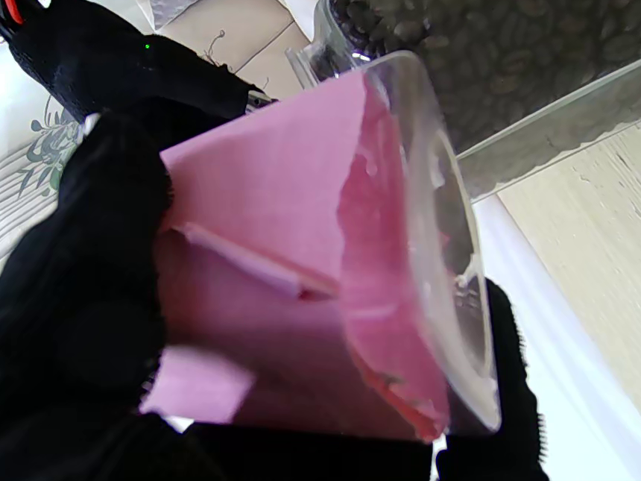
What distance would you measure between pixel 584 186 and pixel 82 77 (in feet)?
1.088

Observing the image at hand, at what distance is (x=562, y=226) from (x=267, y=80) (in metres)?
0.434

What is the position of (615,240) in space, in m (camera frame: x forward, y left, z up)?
(0.315, -0.209, 0.000)

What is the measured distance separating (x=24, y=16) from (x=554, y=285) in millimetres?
514

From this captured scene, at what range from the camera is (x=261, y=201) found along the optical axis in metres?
0.080

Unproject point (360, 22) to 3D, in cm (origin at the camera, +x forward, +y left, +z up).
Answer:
(16.0, -1.5, 8.3)

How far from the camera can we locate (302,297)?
74 millimetres

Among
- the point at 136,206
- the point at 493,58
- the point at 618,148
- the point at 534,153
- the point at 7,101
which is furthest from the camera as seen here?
the point at 7,101

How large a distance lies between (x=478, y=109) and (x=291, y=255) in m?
0.114

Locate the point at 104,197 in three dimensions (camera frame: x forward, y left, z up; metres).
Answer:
(0.062, 0.035, 0.007)

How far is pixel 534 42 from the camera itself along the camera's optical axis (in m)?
0.150

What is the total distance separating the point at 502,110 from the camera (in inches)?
6.15

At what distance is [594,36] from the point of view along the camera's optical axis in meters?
0.150

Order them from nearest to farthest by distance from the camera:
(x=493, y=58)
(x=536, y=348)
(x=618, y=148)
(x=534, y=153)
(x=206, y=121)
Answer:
(x=493, y=58) → (x=534, y=153) → (x=206, y=121) → (x=618, y=148) → (x=536, y=348)

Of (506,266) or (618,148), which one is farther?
(506,266)

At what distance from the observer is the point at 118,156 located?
0.067 metres

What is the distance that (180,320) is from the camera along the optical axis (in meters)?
0.080

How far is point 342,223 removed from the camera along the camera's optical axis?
75 mm

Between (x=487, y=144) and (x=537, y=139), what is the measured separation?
0.075 feet

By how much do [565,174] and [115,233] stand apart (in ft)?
1.151

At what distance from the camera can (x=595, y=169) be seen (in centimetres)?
29.1

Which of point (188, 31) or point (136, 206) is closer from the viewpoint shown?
point (136, 206)

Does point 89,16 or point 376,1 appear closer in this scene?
point 376,1
